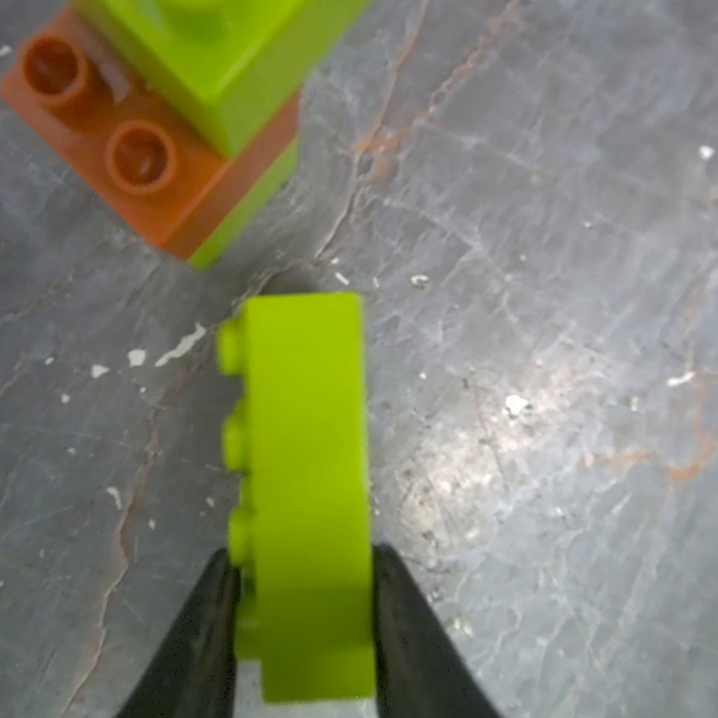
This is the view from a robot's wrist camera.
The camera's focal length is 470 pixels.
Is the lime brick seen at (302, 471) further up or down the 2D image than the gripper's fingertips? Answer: up
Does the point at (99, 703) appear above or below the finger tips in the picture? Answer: below
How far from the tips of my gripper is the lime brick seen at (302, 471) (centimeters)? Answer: 3.0 cm
